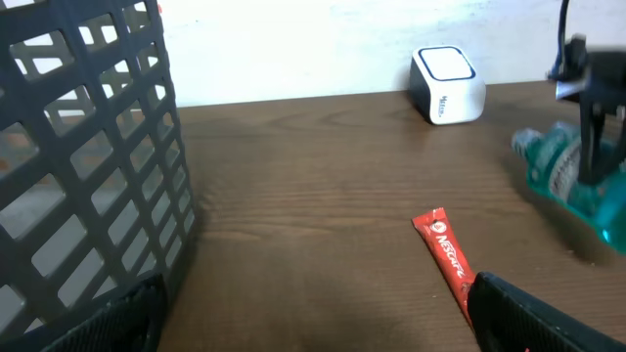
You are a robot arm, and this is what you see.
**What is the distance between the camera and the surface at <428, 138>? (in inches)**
18.3 in.

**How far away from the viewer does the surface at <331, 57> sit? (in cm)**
55.8 cm.

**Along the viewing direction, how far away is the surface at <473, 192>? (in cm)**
37.0 cm.

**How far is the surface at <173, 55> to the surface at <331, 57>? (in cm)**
26.8 cm.

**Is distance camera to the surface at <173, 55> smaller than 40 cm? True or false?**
False.

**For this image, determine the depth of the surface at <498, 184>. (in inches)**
14.9 in.

